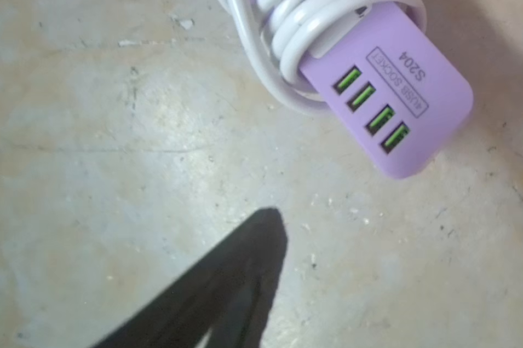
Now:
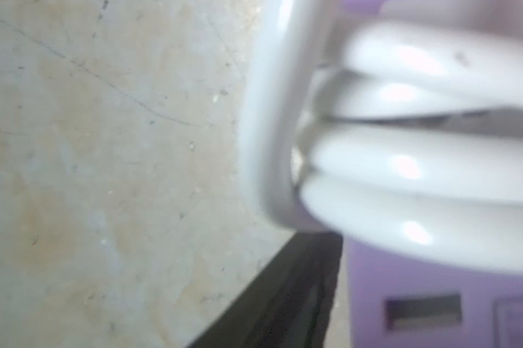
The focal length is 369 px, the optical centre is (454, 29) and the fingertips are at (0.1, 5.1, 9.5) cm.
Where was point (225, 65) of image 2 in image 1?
[217, 102]
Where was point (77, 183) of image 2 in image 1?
[140, 224]
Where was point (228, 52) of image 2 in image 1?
[217, 94]
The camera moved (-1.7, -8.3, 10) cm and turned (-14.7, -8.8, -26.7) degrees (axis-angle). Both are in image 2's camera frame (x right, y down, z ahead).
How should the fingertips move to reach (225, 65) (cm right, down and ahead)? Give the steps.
Match in image 1: (217, 102)
Lens distortion: small
Corrected for the turn = (217, 102) rotated by (14.7, 8.8, 26.7) degrees = (300, -87)
Shift in y = -87 − 65 = -152 px
Pixels from centre = -87 − 29 = -116 px
Depth = (focal length × move down − pixels from centre × move ahead) / shift = (369 × (-8.3) − (-116) × 10) / (-152) = (-3062.7 − (-1160)) / (-152) = -1902.7 / (-152) = 12.5 cm
Right of the camera = (x − centre x) × depth / focal length = (225 − 454) × 12.5 / 369 = -7.8 cm
Down from the camera = (y − centre y) × depth / focal length = (65 − 29) × 12.5 / 369 = 1.2 cm
From the fingertips = (right, down, depth) − fingertips = (-7.8, 1.2, 12.5) − (0.1, 5.1, 9.5) = (-7.9, -3.9, 3.0) cm
Between the fingers? no
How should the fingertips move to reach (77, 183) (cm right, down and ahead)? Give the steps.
Match in image 1: (140, 224)
Lens distortion: small
Corrected for the turn = (140, 224) rotated by (14.7, 8.8, 26.7) degrees = (213, -17)
Shift in y = -17 − 183 = -200 px
Pixels from centre = -17 − 29 = -46 px
Depth = (focal length × move down − pixels from centre × move ahead) / shift = (369 × (-8.3) − (-46) × 10) / (-200) = (-3062.7 − (-460)) / (-200) = -2602.7 / (-200) = 13.0 cm
Right of the camera ≈ -13.4 cm
Down from the camera ≈ 5.1 cm
From the fingertips = (right, down, depth) − fingertips = (-13.4, 5.1, 13.0) − (0.1, 5.1, 9.5) = (-13.5, 0.0, 3.5) cm
Between the fingers? no
